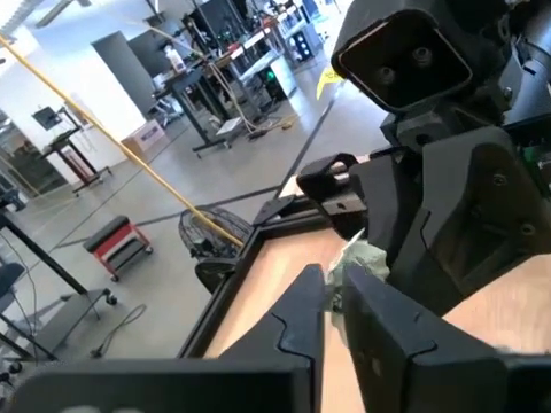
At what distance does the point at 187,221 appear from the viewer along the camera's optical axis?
173.9 centimetres

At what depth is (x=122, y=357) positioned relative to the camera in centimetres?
216.8

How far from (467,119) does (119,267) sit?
3264mm

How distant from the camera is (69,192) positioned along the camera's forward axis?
21.044ft

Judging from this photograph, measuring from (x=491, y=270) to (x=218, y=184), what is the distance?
359.3 centimetres

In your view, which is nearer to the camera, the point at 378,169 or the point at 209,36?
the point at 378,169

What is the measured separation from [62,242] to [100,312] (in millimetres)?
2423

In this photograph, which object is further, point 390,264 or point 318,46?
point 318,46

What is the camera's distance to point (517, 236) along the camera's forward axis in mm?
139

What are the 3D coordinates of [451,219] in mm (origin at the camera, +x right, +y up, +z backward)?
(62, -5, -127)

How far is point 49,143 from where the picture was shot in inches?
239.23

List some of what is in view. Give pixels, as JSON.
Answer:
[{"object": "sachet", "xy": [366, 256]}]

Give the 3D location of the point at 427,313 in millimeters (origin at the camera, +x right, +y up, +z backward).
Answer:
(29, -21, -70)

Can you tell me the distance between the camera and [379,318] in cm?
7.0

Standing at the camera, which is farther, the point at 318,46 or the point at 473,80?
the point at 318,46

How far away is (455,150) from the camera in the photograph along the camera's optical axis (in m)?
0.132

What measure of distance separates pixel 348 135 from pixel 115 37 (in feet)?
15.975

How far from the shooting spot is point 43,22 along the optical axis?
5675 millimetres
